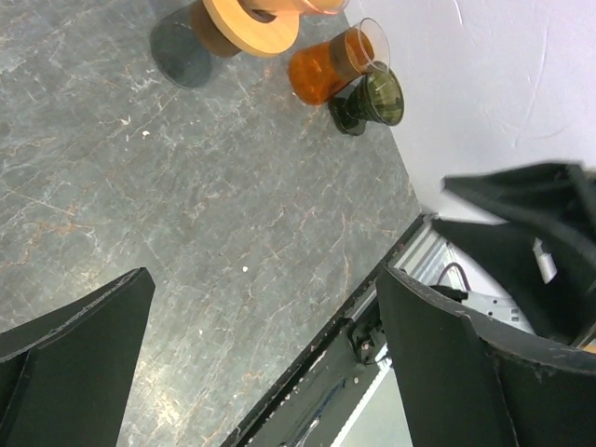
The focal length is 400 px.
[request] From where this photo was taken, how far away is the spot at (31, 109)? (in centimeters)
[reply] ~36 cm.
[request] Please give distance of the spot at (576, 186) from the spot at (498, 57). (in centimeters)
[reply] ~53 cm.
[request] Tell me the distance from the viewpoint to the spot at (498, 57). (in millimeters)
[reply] ~706 mm.
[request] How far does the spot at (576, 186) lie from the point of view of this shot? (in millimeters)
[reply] ~270 mm.
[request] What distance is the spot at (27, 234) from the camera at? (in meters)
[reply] ~0.34 m.
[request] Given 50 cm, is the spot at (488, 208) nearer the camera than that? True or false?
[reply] True.
